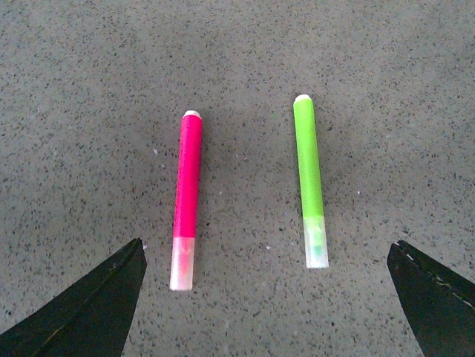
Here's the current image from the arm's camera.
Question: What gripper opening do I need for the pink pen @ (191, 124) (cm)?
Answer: Approximately 1.5 cm.

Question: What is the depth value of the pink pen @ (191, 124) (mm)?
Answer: 222 mm, roughly.

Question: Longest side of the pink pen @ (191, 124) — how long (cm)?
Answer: Approximately 12.9 cm.

